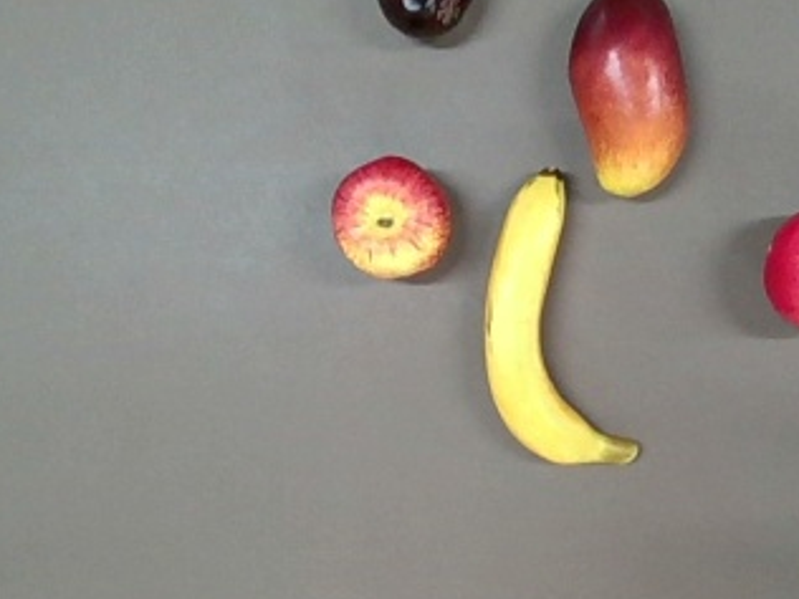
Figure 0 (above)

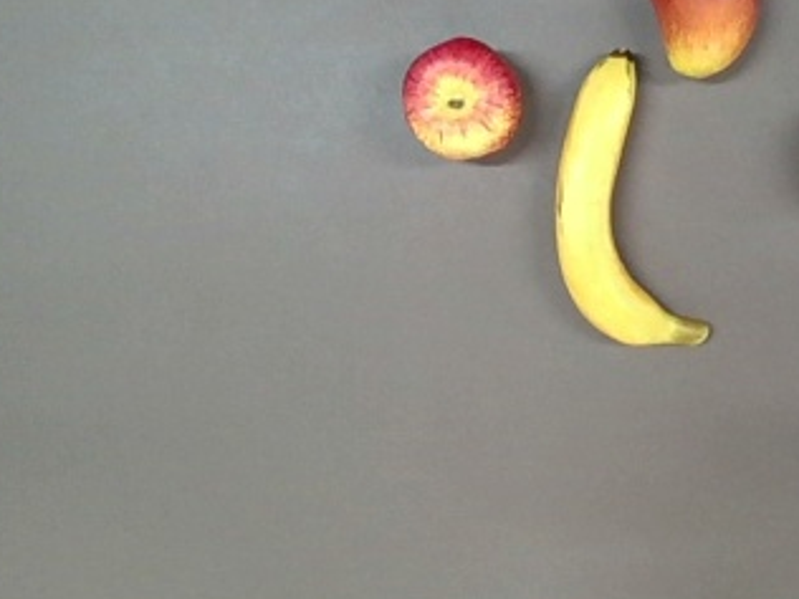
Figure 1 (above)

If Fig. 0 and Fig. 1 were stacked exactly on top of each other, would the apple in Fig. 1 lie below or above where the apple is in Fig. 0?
Above
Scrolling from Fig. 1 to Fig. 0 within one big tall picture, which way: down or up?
Up
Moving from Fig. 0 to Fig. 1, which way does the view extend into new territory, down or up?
Down
